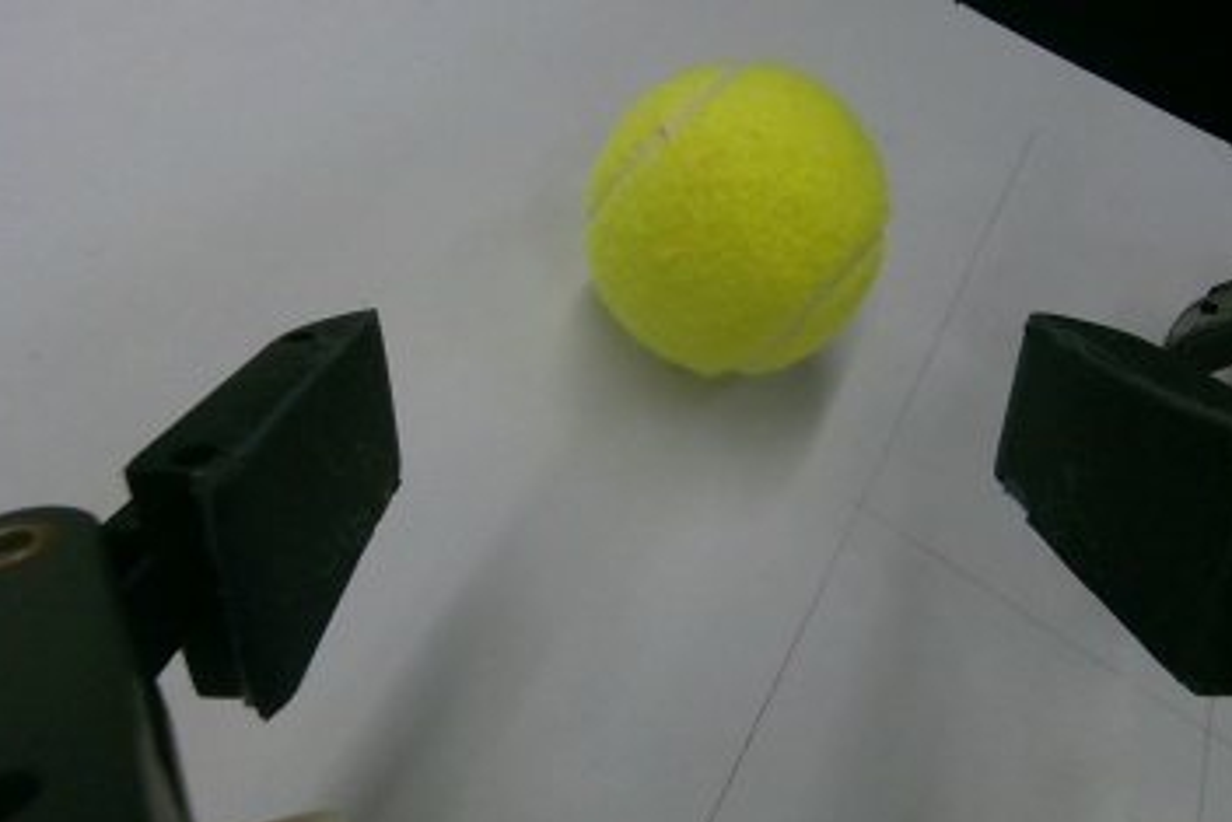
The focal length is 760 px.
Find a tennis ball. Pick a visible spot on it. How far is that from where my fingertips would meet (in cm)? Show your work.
Where the fingertips would meet: at (684, 387), depth ~ 10.8 cm
Tennis ball: at (736, 183), depth ~ 14.0 cm
Ahead = object depth - fingertip depth = 14.0 - 10.8 = 3.2 cm
Right of the fingertips ~ 1.1 cm
Down from the fingertips ~ -3.9 cm
Total distance = sqrt(ahead**2 + right**2 + down**2) = sqrt(3.2**2 + 1.1**2 + (-3.9)**2) = 5.2 cm
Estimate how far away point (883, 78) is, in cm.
28.2
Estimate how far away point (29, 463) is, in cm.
14.3
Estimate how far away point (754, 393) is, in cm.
19.2
